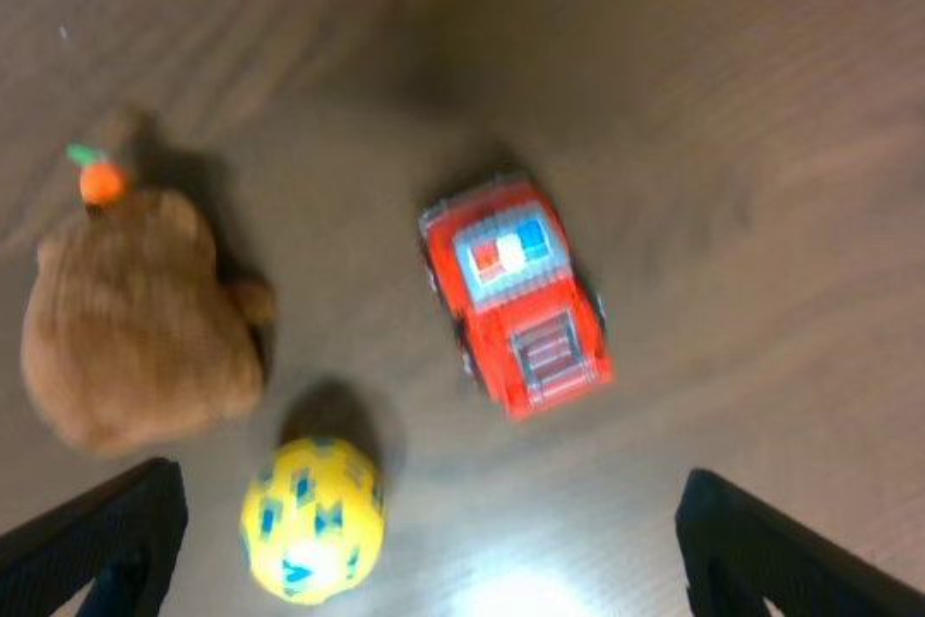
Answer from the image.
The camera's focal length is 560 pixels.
direct distance the brown teddy bear near (141, 357)–the red toy truck near (525, 309)	14.8 cm
the brown teddy bear near (141, 357) camera depth	21.2 cm
estimated width of the brown teddy bear near (141, 357)	10.6 cm
